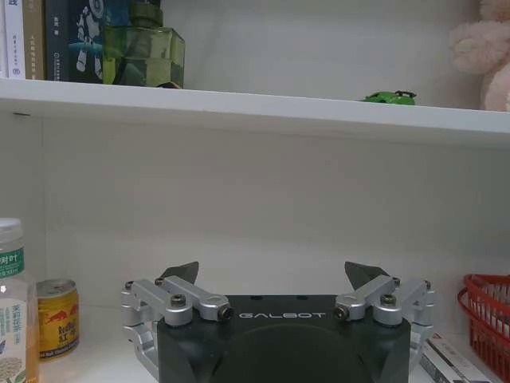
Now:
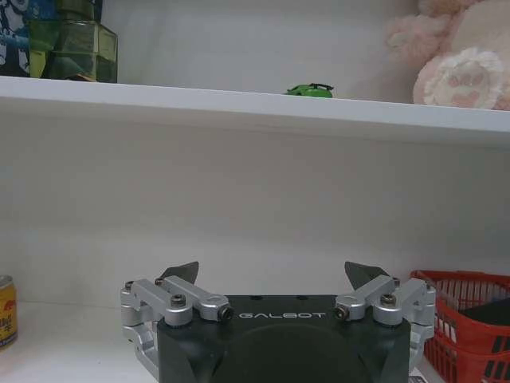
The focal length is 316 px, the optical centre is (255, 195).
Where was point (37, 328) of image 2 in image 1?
[95, 332]
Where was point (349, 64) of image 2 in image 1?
[404, 69]
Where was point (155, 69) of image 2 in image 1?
[211, 74]
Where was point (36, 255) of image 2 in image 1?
[86, 259]
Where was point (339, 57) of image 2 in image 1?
[395, 62]
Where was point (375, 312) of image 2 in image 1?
on the gripper
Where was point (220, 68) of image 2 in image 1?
[275, 73]
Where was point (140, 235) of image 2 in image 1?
[192, 240]
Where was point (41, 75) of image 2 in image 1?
[112, 81]
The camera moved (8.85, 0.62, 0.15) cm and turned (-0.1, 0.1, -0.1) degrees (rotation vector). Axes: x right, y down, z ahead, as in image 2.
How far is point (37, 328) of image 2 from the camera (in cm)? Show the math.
Same point in image 1: (95, 332)
Lens distortion: small
Without the rotation = (95, 332) rotated by (0.1, -0.1, 0.1) degrees = (94, 331)
Shift in x = 94 - 37 = 57 px
Pixels from centre = 94 - 255 = -161 px
Depth = (focal length · move right - pixels from centre · move ahead) / shift = (316 · 8.85 - (-161) · 0.15) / 57 = (2796.6 - (-24.15)) / 57 = 2820.75 / 57 = 49.5 cm
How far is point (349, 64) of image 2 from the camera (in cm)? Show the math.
Same point in image 1: (404, 69)
Lens distortion: small
Without the rotation = (404, 69) rotated by (0.1, -0.1, 0.1) degrees = (404, 69)
Shift in x = 404 - 349 = 55 px
Pixels from centre = 404 - 255 = 149 px
Depth = (focal length · move right - pixels from centre · move ahead) / shift = (316 · 8.85 - 149 · 0.15) / 55 = (2796.6 - 22.35) / 55 = 2774.25 / 55 = 50.4 cm
